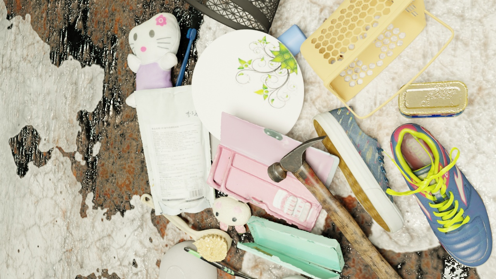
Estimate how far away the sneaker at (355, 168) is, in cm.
60.6
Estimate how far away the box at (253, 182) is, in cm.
67.3
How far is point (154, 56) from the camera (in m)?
0.762
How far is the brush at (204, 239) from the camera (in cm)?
78.8
